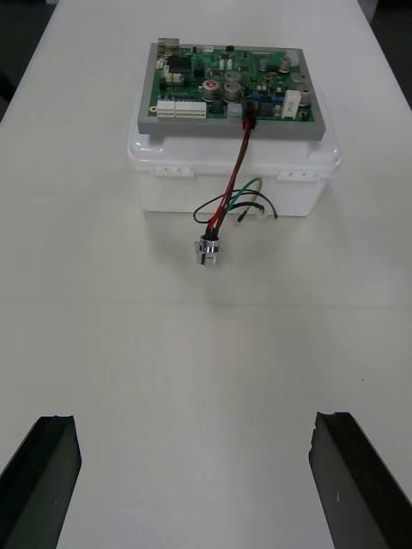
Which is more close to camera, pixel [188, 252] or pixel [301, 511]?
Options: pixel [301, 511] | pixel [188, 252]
pixel [301, 511]
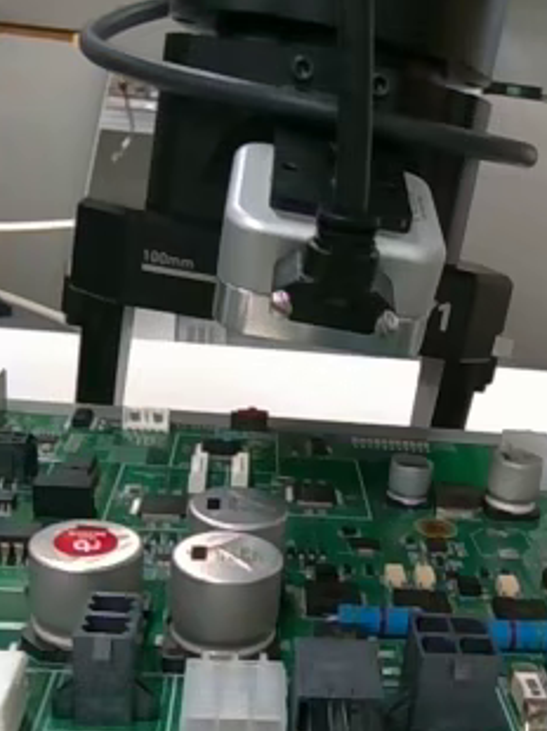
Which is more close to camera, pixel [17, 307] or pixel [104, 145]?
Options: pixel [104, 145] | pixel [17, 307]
pixel [17, 307]
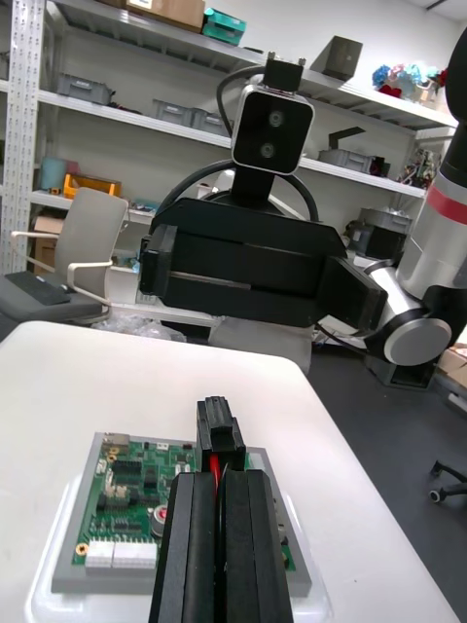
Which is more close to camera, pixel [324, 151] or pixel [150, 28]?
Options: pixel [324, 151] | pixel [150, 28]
pixel [150, 28]
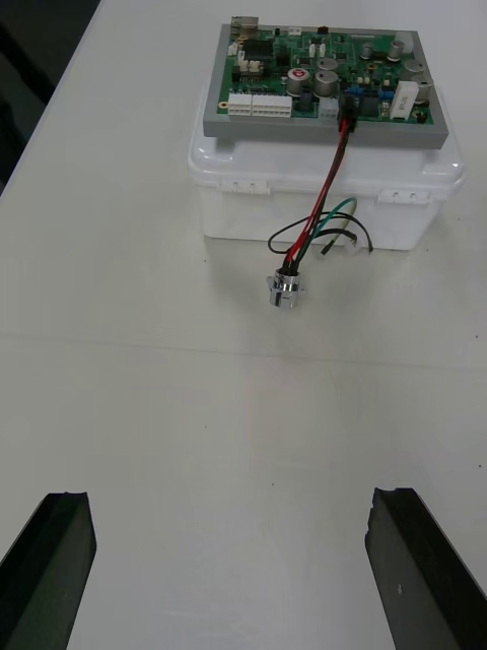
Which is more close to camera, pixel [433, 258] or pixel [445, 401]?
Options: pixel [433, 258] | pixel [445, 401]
pixel [445, 401]
